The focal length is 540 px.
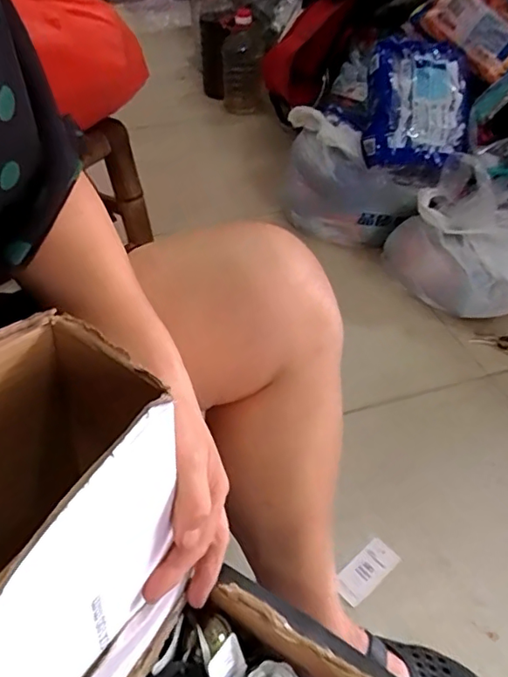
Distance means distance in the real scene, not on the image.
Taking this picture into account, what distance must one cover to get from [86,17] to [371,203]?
0.59m

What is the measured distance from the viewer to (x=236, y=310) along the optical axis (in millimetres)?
389

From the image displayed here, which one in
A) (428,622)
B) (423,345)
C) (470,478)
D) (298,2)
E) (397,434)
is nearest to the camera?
(428,622)

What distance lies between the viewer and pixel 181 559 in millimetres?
338

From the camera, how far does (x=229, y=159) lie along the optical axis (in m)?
1.74

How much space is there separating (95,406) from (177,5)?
2264 millimetres

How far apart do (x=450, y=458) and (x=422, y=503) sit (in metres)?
0.10

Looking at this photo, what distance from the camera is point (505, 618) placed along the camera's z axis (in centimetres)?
62.9

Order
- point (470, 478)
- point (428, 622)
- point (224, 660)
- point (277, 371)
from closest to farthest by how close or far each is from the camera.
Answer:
point (224, 660) → point (277, 371) → point (428, 622) → point (470, 478)

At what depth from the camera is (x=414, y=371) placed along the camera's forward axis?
976 mm

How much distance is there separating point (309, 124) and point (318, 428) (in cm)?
81.6

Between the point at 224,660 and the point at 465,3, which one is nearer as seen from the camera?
the point at 224,660

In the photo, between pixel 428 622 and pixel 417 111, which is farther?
pixel 417 111

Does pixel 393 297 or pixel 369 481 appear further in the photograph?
pixel 393 297

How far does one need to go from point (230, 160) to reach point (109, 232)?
1442 mm

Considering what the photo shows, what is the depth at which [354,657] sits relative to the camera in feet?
1.15

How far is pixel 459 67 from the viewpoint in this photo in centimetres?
94.7

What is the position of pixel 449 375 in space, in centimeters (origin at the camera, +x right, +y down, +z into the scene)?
(34.5, 6.5, 95.4)

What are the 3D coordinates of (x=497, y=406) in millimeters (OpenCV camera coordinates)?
(394, 110, 879)

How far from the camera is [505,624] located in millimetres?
624

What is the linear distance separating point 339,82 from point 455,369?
674 millimetres

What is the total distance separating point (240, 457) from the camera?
1.455 ft

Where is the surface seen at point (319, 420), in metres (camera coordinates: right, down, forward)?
(0.054, 0.067, 0.445)
